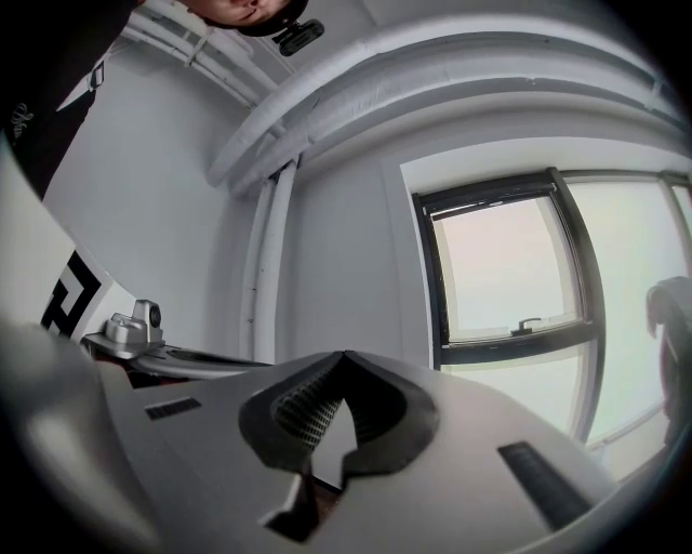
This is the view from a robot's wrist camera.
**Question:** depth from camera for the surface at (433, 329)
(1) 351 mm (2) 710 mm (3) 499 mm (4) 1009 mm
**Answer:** (2) 710 mm

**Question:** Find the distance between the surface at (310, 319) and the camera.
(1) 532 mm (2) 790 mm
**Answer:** (2) 790 mm

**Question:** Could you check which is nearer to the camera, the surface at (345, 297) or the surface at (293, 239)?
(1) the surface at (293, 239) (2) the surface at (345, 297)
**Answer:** (2) the surface at (345, 297)

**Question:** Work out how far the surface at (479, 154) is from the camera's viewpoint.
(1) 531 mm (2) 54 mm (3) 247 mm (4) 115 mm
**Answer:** (1) 531 mm

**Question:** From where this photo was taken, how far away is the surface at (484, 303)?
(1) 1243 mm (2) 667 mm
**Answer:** (2) 667 mm

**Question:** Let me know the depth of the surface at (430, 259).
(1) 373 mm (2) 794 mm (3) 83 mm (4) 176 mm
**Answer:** (2) 794 mm

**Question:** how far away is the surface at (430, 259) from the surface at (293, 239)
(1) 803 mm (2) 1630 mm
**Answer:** (1) 803 mm

